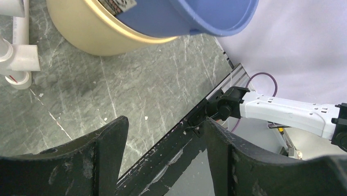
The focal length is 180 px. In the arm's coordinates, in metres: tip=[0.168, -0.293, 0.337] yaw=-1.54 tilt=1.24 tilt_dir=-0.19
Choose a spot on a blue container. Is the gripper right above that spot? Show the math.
Blue container: pixel (197, 16)
Where the gripper would land: (96, 139)
Gap right in the picture: about 0.018 m
Gap up in the picture: about 0.097 m
Picture right, in the arm's axes = (cos(yaw), sin(yaw)) = (cos(-1.54), sin(-1.54)) = (0.031, -1.000)
Picture up, in the arm's axes = (-sin(yaw), cos(yaw)) = (1.000, 0.031)
Move = gap right * picture right + gap up * picture up = 0.018 * (0.031, -1.000) + 0.097 * (1.000, 0.031) = (0.098, -0.015) m
New position = tip + move = (0.168, -0.293) + (0.098, -0.015) = (0.266, -0.308) m
Distance to move = sqrt(0.098^2 + (-0.015)^2) = 0.099 m
Lined up (within 0.02 m)? 0.099 >= 0.02, so no
